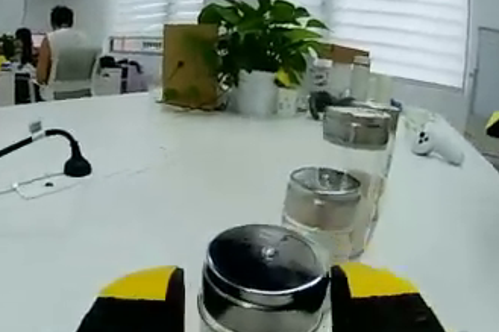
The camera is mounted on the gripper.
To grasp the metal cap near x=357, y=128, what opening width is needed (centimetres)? 3 centimetres
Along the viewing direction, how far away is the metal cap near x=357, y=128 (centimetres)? The metal cap near x=357, y=128 sits about 23 centimetres away.
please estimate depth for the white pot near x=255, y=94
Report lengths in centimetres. 90 centimetres, roughly.
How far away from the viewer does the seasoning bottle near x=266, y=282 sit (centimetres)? That's 9 centimetres.
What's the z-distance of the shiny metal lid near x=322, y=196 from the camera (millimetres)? It's roughly 164 millimetres from the lens.
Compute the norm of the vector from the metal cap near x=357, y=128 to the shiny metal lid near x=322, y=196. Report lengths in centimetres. Straight line: 8 centimetres.
